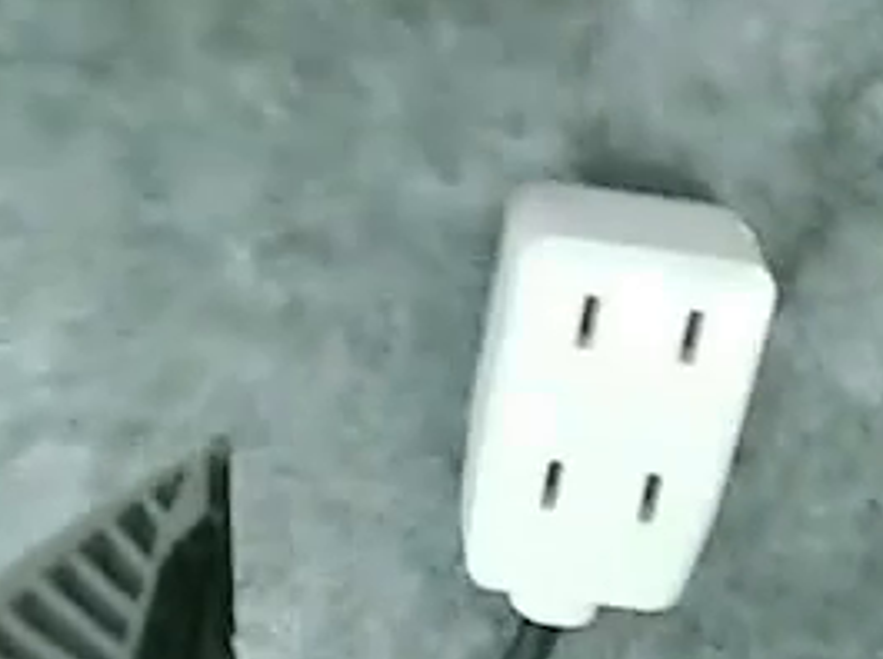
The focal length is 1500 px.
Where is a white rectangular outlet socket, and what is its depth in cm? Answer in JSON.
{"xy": [621, 401], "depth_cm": 17.3}
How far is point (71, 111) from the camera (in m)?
0.185
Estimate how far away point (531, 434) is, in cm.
17.6
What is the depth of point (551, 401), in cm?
17.4
